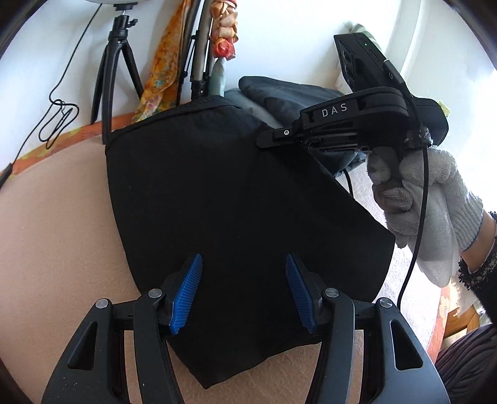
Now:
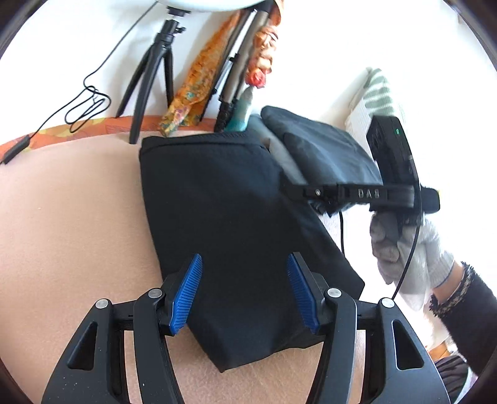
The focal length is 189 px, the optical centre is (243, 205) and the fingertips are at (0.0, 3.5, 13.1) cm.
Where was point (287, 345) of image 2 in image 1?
[292, 344]
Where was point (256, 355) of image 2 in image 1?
[249, 364]
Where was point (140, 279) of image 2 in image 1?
[113, 282]
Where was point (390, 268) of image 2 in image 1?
[401, 221]
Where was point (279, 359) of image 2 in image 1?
[284, 363]
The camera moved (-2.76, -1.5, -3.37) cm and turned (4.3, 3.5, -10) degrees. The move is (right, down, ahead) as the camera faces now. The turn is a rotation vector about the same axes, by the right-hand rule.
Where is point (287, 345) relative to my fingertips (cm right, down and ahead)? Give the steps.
Match in image 1: (292, 344)
Lens distortion: too large to triangulate
Depth by eye ≈ 13.1 cm
Right of the camera ≈ 3.9 cm
Down from the camera ≈ 12.4 cm
From the fingertips = (right, down, depth) - fingertips = (3.9, 12.4, 13.1) - (0.0, 3.5, 13.1) = (3.9, 8.9, 0.0) cm
Between the fingers? no
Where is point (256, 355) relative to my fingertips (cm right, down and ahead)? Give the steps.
Match in image 1: (249, 364)
Lens distortion: too large to triangulate
Depth by eye ≈ 11.2 cm
Right of the camera ≈ 1.0 cm
Down from the camera ≈ 11.6 cm
From the fingertips = (right, down, depth) - fingertips = (1.0, 11.6, 11.2) - (0.0, 3.5, 13.1) = (1.0, 8.1, -1.9) cm
Between the fingers? no
